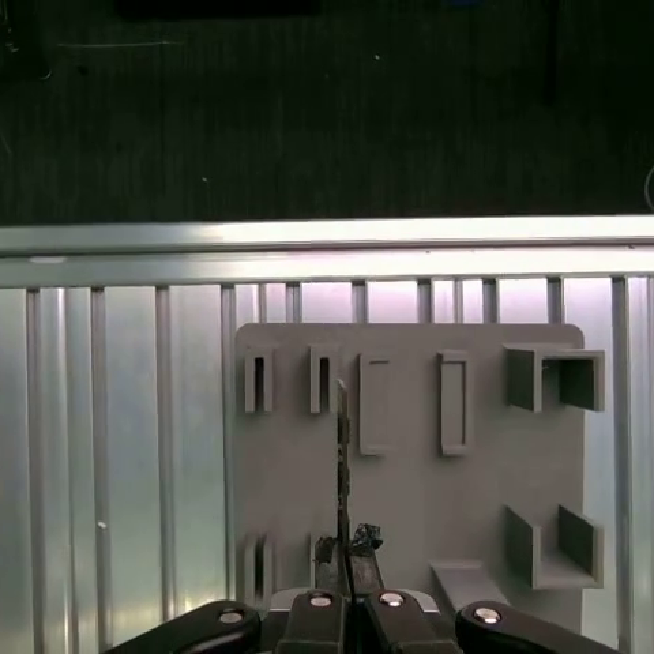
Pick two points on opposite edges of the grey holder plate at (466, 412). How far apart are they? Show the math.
Real size ≈ 20.8 cm
Edges: (233, 474), (582, 476)
Apparent size = sqrt((582 - 233)^2 + (476 - 474)^2) = 349 px
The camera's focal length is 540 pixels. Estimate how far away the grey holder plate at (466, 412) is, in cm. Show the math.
Depth = focal length * real size / apparent size = 540 * 20.8 / 349 = 32.2 cm
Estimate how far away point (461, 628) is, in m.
0.108
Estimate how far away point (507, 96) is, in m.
1.130
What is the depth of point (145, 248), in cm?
32.5
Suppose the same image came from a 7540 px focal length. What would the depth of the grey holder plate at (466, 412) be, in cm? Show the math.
Depth = focal length * real size / apparent size = 7540 * 20.8 / 349 = 449.4 cm
